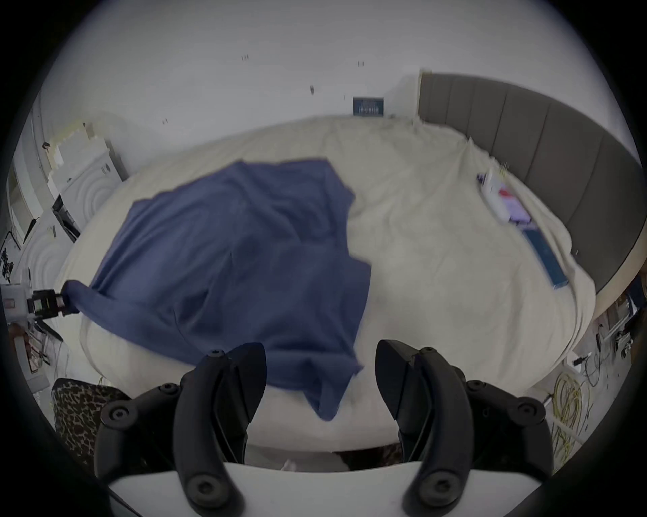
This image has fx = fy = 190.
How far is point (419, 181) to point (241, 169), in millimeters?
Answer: 363
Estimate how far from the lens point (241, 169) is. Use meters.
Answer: 0.355
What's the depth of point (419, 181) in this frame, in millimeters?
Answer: 321
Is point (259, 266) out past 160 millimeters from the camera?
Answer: yes
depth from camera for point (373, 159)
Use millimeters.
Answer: 392
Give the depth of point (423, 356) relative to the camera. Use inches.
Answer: 2.8
